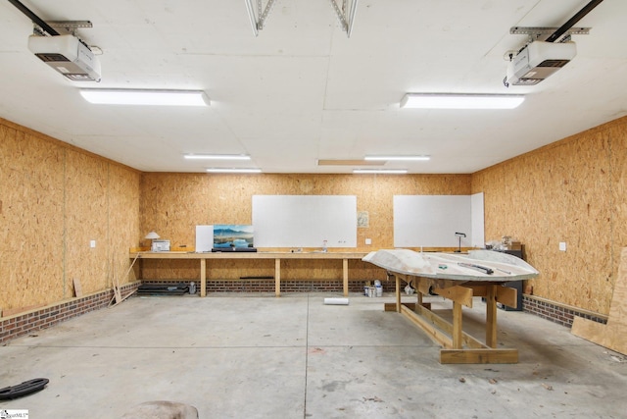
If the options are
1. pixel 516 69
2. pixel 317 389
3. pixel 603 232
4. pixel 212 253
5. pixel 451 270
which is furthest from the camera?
pixel 212 253

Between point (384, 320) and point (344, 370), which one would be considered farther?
point (384, 320)

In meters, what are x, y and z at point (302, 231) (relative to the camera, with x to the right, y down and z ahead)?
(-0.26, 0.50, 7.50)

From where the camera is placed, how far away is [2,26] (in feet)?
6.95

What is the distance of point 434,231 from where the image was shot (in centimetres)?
758

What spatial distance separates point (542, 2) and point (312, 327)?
422cm

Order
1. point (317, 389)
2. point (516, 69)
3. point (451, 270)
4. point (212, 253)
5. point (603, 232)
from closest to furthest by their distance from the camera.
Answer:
point (516, 69) → point (317, 389) → point (451, 270) → point (603, 232) → point (212, 253)

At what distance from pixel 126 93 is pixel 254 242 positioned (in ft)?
15.6

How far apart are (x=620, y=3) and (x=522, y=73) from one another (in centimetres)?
58

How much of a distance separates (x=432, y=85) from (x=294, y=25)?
1551 millimetres

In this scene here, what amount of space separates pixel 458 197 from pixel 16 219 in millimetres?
8076

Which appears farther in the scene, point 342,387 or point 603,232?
point 603,232

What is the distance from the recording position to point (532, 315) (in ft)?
17.4

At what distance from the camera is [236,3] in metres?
1.93

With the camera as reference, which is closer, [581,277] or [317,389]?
[317,389]

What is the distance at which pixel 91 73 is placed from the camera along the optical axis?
2404 mm

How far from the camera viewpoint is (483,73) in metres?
2.79

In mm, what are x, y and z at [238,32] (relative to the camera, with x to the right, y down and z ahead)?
(-514, -1210, 2219)

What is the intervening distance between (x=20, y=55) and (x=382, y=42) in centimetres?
275

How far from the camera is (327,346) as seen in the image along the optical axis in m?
3.83

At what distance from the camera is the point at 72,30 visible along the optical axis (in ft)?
7.20

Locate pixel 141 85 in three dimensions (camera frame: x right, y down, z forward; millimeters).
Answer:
(-1607, -1154, 3021)

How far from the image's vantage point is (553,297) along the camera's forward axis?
16.4 feet
